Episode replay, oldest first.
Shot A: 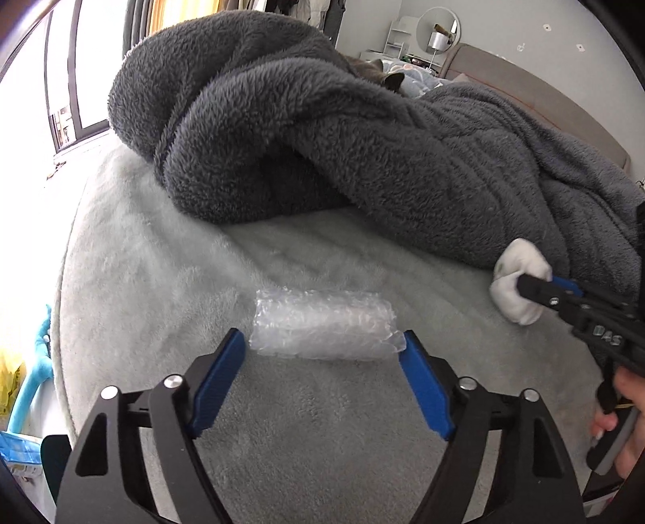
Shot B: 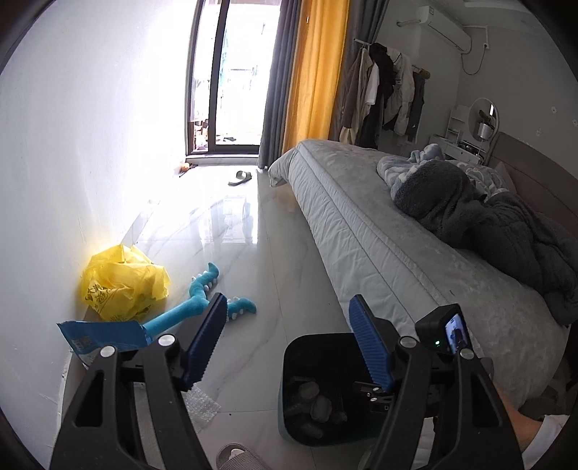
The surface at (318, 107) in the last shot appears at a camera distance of 168.8cm.
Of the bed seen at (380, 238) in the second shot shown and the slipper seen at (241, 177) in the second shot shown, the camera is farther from the slipper.
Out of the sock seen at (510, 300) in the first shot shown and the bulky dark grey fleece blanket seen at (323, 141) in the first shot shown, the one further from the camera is the sock.
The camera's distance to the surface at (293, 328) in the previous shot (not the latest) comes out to 10.0cm.
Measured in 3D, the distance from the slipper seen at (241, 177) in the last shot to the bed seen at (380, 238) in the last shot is 143.8cm.
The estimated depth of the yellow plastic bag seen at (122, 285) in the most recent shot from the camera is 57.1cm.
